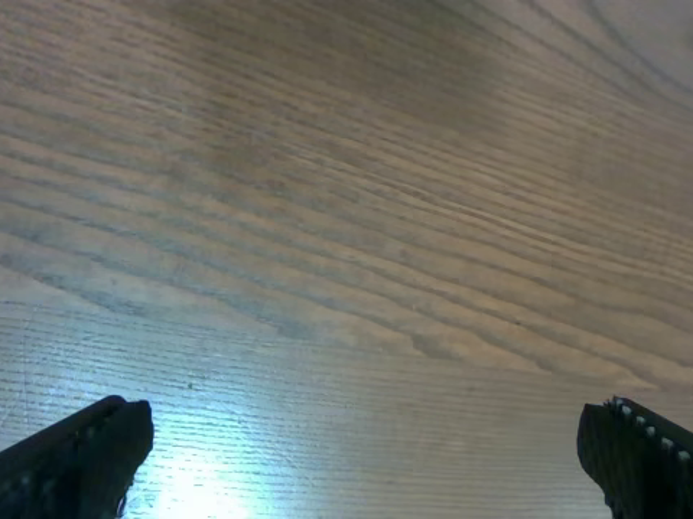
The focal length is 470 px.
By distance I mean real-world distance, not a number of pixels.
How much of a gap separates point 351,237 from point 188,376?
0.113 m

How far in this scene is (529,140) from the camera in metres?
0.282

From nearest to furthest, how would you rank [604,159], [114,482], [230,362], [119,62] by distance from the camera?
[114,482], [119,62], [230,362], [604,159]

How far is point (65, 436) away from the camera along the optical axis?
7.8 centimetres

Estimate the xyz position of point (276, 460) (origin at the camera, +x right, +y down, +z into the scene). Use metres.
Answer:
(-0.039, 0.114, 0.266)

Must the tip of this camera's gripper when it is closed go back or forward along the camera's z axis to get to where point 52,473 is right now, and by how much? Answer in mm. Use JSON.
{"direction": "back", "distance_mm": 20}

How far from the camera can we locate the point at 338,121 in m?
0.250

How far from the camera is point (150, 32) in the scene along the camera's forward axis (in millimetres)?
222

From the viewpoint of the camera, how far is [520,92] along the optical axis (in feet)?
0.907

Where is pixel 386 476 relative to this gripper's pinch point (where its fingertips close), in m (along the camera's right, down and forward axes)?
(0.021, 0.100, 0.191)

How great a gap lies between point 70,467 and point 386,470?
9.38 inches

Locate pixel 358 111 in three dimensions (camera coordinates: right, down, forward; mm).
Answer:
(7, -80, 252)

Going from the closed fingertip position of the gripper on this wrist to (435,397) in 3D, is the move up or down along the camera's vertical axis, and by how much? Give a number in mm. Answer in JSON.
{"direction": "down", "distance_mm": 51}

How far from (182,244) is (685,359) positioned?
1.198ft

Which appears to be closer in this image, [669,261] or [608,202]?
[608,202]

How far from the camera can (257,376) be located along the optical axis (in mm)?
257

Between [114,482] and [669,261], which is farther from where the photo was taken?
[669,261]

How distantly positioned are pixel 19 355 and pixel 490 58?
290 mm

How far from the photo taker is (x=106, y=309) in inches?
9.15

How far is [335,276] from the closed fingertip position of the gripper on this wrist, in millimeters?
168

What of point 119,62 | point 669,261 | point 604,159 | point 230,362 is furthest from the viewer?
point 669,261

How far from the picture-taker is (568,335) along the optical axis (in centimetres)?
30.9

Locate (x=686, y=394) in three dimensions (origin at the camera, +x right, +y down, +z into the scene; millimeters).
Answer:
(264, 105, 347)

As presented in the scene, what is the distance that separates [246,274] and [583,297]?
222 millimetres

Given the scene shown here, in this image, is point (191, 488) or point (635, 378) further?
point (635, 378)

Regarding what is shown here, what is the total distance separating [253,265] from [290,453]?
110 mm

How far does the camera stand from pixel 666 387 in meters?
0.341
